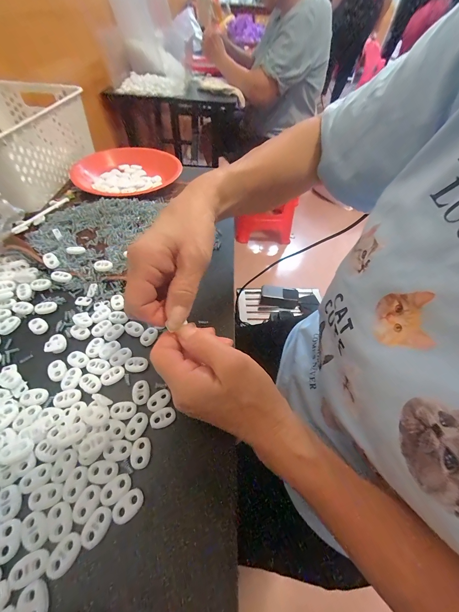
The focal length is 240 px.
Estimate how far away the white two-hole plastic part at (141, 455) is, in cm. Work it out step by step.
Endpoints: (145, 437), (137, 470)
Actual span ~ 2.8 cm
Span in pixels = sqrt((145 - 137)**2 + (470 - 437)**2) = 34 px
Depth = focal length * actual span / span in pixels = 240 * 2.8 / 34 = 19.8 cm
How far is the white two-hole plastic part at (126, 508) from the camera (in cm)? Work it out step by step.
Endpoints: (141, 491), (113, 522)
Actual span ~ 3.1 cm
Span in pixels = sqrt((141 - 113)**2 + (522 - 491)**2) = 42 px
Depth = focal length * actual span / span in pixels = 240 * 3.1 / 42 = 17.7 cm
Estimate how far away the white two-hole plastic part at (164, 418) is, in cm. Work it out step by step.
Endpoints: (150, 418), (175, 418)
Actual span ~ 2.3 cm
Span in pixels = 175 - 150 = 25 px
Depth = focal length * actual span / span in pixels = 240 * 2.3 / 25 = 22.1 cm
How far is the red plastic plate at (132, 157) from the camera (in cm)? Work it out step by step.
Endpoints: (69, 171), (182, 171)
Actual span ~ 21.5 cm
Span in pixels = 182 - 69 = 113 px
Depth = focal length * actual span / span in pixels = 240 * 21.5 / 113 = 45.7 cm
